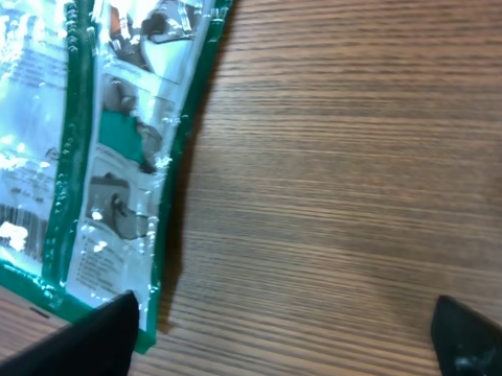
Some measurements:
If the printed barcode is tapped gently on its right side as the camera sees it, so it shifts a bit, are the long green packet at (101,62) and the printed barcode closer together or further apart afterwards?

further apart

Suppose the image is cut down the middle and the two halves trade places. Would the printed barcode then sit in the right-hand half?

yes

Which has less clearance from the photo's bottom edge, the printed barcode or the long green packet at (101,62)?

the printed barcode

If the gripper's lateral error is its position minus the long green packet at (101,62)'s, with rightward positive in the camera view, is that error negative or positive?

positive

